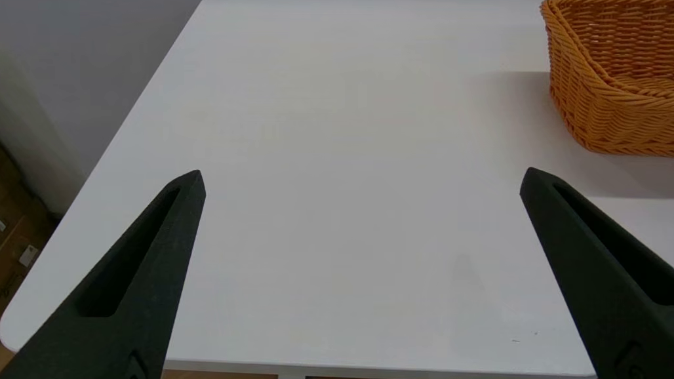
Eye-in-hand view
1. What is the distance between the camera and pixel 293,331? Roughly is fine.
11 inches
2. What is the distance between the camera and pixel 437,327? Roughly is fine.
11 inches
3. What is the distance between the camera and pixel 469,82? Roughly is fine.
19 inches
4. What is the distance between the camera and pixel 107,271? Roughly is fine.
3 inches
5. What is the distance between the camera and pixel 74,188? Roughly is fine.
41 inches
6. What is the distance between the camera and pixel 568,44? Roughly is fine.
15 inches
